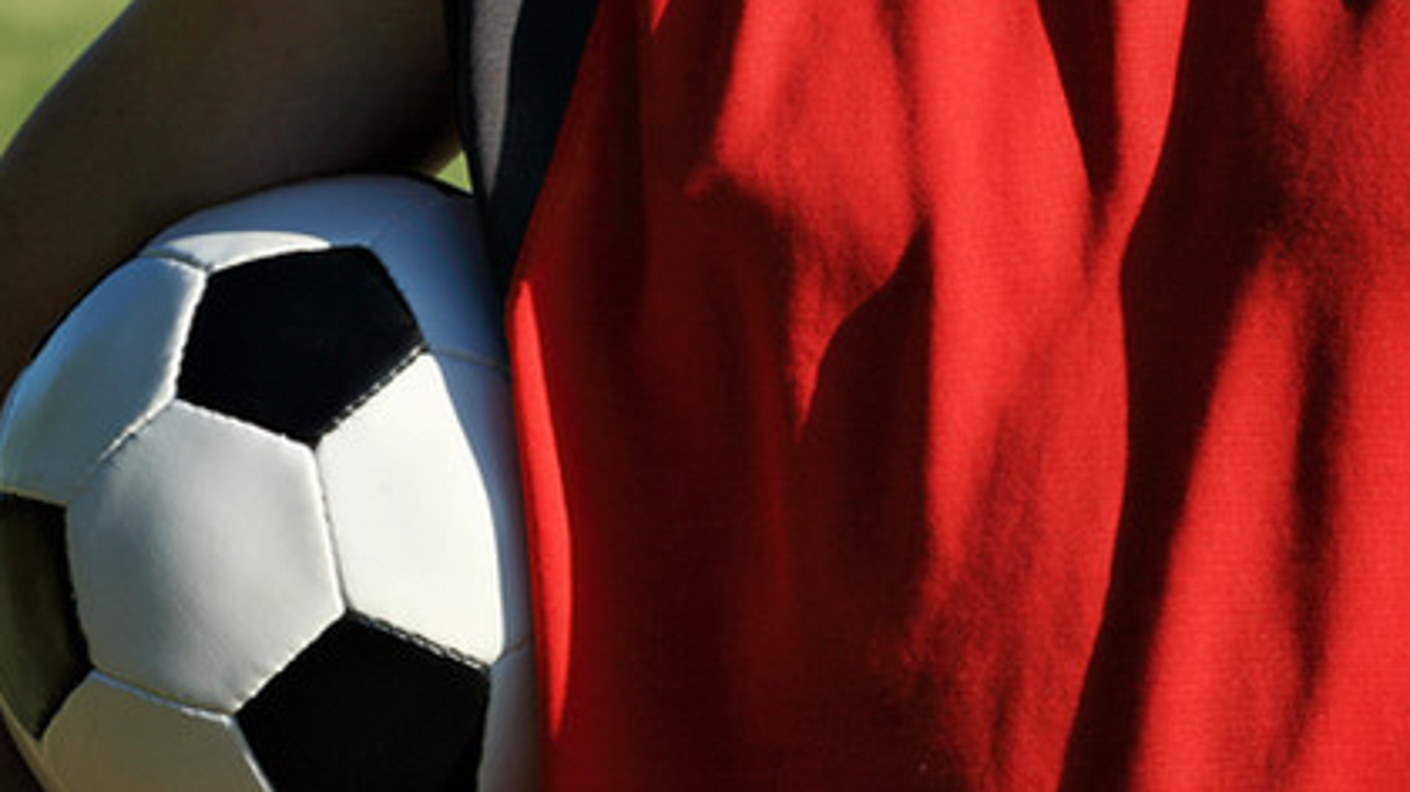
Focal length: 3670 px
[INFO] viewer distance to the black and white soccer ball seen at (276, 572): 103.6 cm
[INFO] proximity winner the black pentagon patch seen at (297, 340) vs point (1206, 669): Point (1206, 669)
[INFO] estimated depth of point (1079, 575): 88.6 cm
[INFO] point (605, 461) distance from viewpoint: 94.4 cm
[INFO] camera depth of point (948, 706): 89.4 cm
